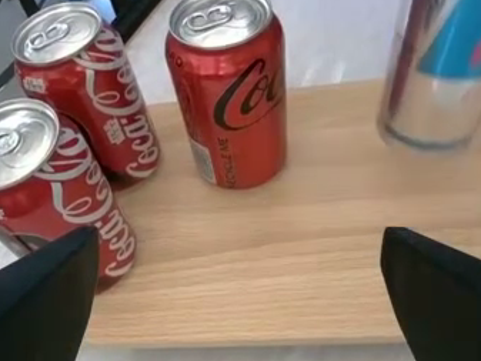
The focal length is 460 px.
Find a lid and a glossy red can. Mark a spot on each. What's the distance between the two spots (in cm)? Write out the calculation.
Lid: pixel (223, 14), depth: about 24.4 cm
Glossy red can: pixel (76, 76), depth: about 25.3 cm
Offset across the image: about 8.5 cm
Depth offset = 25.3 - 24.4 = 0.9 cm
Distance = sqrt(offset across the image^2 + depth offset^2) = sqrt(8.5^2 + 0.9^2) = 8.5 cm
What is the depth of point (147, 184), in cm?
33.5
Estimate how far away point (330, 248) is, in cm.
28.0
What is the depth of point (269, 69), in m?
0.243
